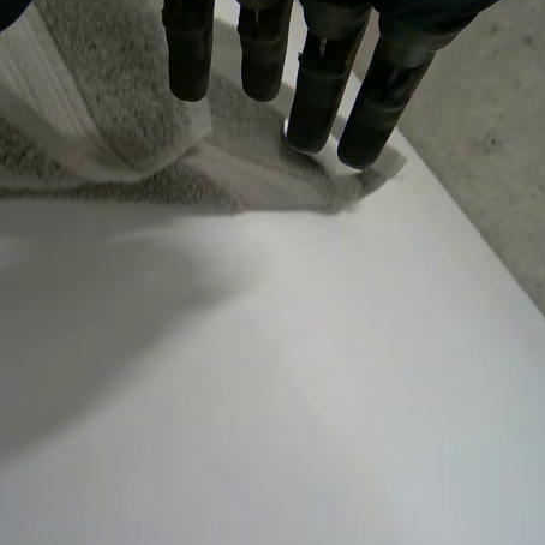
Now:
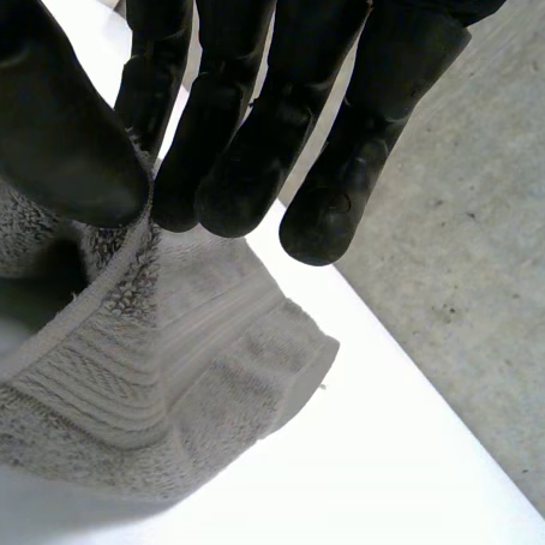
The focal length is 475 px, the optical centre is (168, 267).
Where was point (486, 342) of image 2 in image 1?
[523, 170]
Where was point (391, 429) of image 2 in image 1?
[429, 238]
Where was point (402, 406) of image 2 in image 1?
[438, 224]
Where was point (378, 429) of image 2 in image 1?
[418, 236]
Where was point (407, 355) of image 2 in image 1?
[443, 188]
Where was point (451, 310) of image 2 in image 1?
[492, 141]
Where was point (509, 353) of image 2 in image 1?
[544, 179]
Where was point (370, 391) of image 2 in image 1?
[411, 208]
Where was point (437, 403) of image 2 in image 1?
[468, 229]
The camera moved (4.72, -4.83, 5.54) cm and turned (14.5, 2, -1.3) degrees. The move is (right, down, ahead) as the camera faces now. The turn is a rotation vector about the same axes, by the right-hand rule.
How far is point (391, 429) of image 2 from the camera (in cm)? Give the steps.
Same point in image 1: (429, 238)
Lens distortion: small
Without the rotation = (429, 238) rotated by (-14.5, -2, 1.3) degrees = (411, 365)
Disparity in y = 365 - 429 = -64 px
Pixels from centre = 365 - 267 = 98 px
Depth = (focal length * move down - pixels from centre * move ahead) / disparity = (475 * (-4.83) - 98 * 5.54) / (-64) = (-2294.25 - 542.92) / (-64) = -2837.17 / (-64) = 44.3 cm
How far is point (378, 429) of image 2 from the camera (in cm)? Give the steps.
Same point in image 1: (418, 236)
Lens distortion: small
Without the rotation = (418, 236) rotated by (-14.5, -2, 1.3) degrees = (400, 362)
Disparity in y = 362 - 429 = -67 px
Pixels from centre = 362 - 267 = 95 px
Depth = (focal length * move down - pixels from centre * move ahead) / disparity = (475 * (-4.83) - 95 * 5.54) / (-67) = (-2294.25 - 526.3) / (-67) = -2820.55 / (-67) = 42.1 cm
